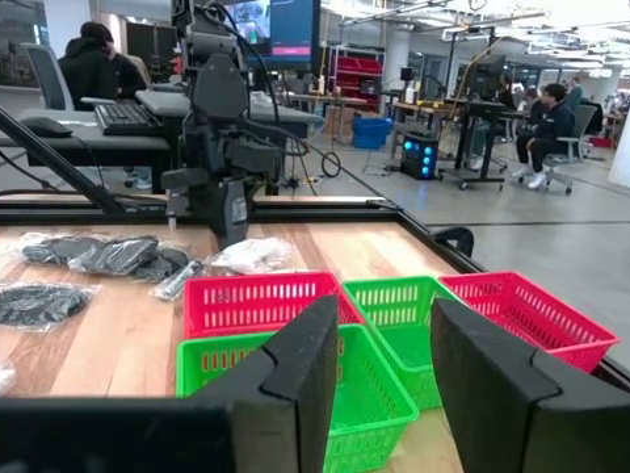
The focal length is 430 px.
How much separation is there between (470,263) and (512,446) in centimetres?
59.8

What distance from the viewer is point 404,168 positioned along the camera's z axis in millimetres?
5055

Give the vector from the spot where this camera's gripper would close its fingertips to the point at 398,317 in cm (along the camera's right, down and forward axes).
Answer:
(7.6, 7.2, 36.2)

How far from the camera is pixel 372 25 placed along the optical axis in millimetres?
4939

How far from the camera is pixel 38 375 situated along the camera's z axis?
14.66 inches

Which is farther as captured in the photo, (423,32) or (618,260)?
(423,32)

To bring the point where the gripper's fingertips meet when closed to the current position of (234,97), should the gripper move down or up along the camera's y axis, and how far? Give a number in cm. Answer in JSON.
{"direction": "up", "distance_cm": 19.3}

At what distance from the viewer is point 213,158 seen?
582mm

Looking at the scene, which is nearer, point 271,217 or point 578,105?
point 271,217

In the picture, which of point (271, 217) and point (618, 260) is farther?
point (618, 260)

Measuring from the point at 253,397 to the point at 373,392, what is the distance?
0.306m

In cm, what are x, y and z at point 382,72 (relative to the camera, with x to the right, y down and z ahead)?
(82.4, -197.3, 507.7)

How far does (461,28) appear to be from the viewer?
4.812m

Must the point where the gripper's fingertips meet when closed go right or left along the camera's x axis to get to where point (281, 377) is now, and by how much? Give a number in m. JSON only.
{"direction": "left", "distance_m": 0.023}

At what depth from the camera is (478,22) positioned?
15.736ft

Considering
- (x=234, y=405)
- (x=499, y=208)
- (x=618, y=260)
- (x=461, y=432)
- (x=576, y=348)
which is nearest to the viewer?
(x=234, y=405)

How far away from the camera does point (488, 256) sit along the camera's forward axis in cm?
295.7

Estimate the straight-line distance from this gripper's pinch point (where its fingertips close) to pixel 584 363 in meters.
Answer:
0.363

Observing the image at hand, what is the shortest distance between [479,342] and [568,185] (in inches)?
227.49

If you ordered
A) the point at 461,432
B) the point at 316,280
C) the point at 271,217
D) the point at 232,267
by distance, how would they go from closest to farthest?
the point at 461,432
the point at 316,280
the point at 232,267
the point at 271,217

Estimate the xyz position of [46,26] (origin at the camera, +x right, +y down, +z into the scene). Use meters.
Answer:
(-2.672, -2.092, 4.412)

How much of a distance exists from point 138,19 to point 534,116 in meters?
4.400

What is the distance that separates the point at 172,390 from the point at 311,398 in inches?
13.15

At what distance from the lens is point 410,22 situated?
4847 mm

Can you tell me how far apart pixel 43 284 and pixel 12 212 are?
0.835ft

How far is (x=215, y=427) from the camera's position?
0.036 m

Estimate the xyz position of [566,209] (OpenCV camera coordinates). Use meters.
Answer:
(2.680, -0.286, 4.320)
